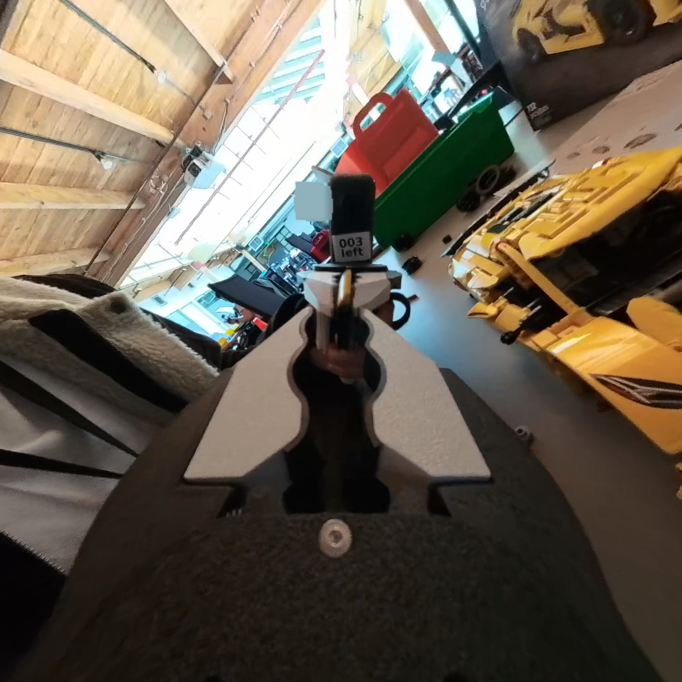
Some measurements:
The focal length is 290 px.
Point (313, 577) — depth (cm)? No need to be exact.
About 5 centimeters.

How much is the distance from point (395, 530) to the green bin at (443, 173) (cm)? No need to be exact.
That's roughly 62 centimeters.

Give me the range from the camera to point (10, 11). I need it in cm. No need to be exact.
Maybe 182 centimeters.

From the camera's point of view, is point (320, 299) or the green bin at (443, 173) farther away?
Probably the green bin at (443, 173).

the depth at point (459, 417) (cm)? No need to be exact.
Around 8 centimeters.

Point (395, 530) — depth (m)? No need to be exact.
Close to 0.05 meters.

